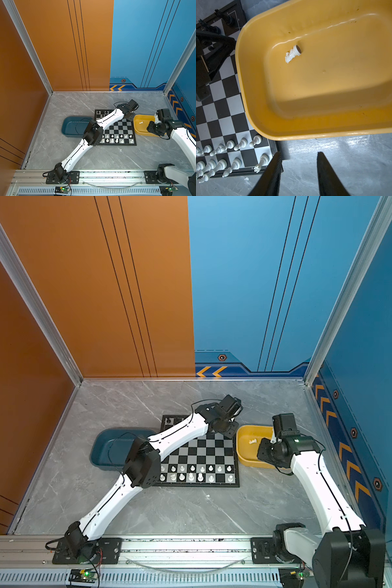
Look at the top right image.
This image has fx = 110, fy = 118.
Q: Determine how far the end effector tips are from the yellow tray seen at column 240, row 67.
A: About 14.1 cm.
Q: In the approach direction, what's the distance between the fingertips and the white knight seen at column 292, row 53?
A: About 14.0 cm along the axis.
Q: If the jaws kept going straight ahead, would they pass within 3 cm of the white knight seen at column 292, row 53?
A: No
